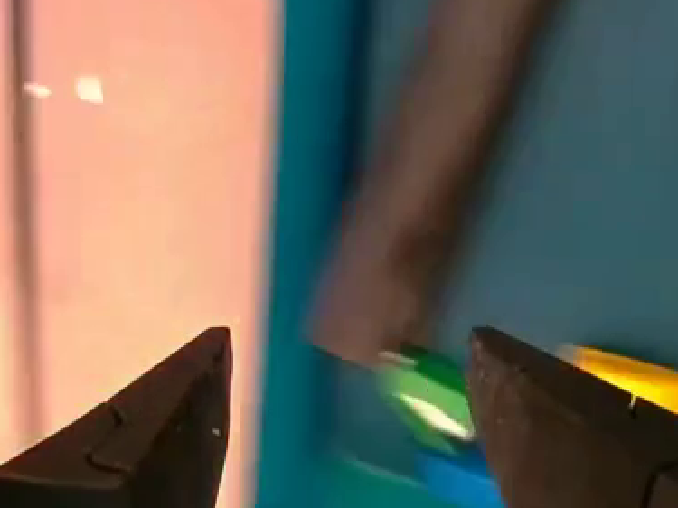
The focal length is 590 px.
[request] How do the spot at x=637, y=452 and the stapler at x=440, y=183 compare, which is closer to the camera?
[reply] The spot at x=637, y=452.
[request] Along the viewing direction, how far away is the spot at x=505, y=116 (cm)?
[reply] Approx. 19.6 cm.
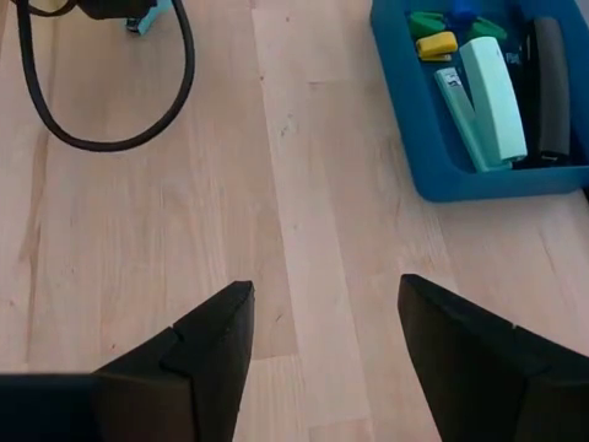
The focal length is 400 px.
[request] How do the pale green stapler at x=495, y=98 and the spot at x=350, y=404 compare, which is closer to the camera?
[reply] The spot at x=350, y=404.
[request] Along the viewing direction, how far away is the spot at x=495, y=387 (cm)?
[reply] Approx. 6.5 cm.
